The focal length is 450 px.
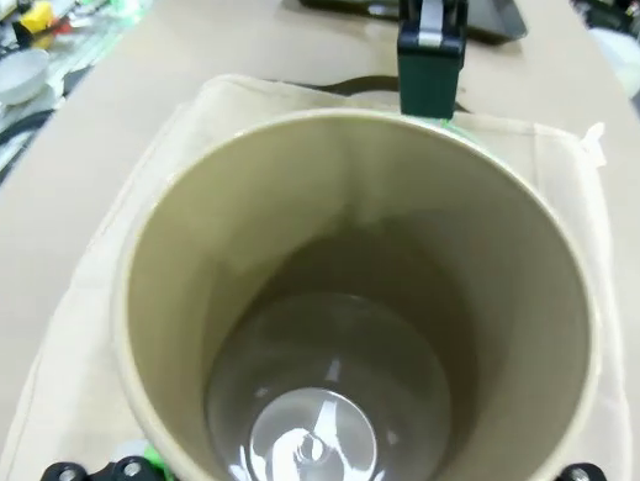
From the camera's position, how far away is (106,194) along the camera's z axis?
292 mm

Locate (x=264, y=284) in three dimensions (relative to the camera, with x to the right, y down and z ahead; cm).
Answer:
(-1.8, 1.4, 14.1)

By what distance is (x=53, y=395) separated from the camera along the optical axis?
8.16 inches

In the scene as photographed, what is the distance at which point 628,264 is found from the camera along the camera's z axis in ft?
0.928

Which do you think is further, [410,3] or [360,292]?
[410,3]

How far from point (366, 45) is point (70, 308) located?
357 millimetres

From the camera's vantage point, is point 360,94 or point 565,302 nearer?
point 565,302

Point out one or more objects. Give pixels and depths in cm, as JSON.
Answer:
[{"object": "beige cloth mat", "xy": [72, 318], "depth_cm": 23.3}, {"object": "tall brown-tan handleless cup", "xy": [349, 332], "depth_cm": 15.6}]

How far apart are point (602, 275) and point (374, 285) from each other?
20.4 centimetres

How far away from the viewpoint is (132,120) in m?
0.339

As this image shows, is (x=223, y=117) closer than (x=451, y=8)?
No

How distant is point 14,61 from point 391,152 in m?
0.746

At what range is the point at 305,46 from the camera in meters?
0.410

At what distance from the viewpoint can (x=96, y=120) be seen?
13.31 inches

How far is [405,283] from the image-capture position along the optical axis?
0.140 meters

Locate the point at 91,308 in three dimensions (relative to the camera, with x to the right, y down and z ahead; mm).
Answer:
(-134, 39, 238)

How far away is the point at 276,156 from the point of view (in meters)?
0.111

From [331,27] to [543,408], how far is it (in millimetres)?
444
